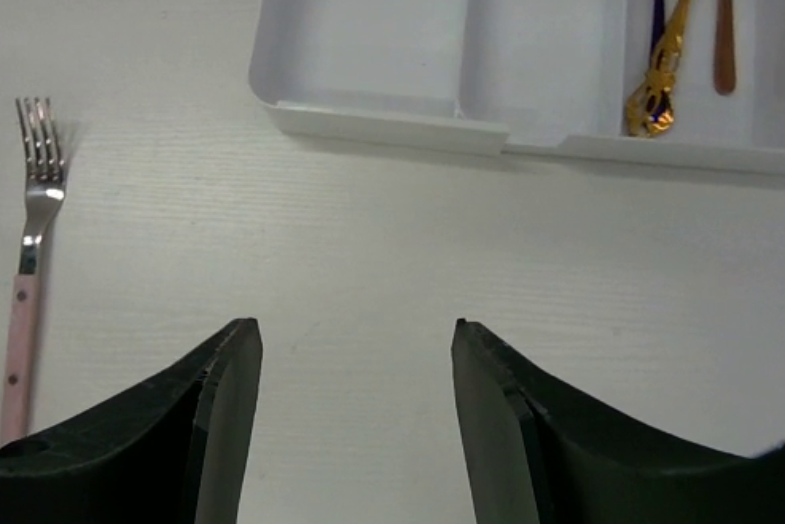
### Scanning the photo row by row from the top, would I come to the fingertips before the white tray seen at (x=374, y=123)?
No.

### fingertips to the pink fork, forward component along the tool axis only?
Approximately 13.1cm.

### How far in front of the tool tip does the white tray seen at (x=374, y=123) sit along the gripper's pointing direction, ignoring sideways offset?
Approximately 17.2cm.

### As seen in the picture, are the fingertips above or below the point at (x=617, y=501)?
Above.

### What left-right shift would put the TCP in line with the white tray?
1.0cm right.

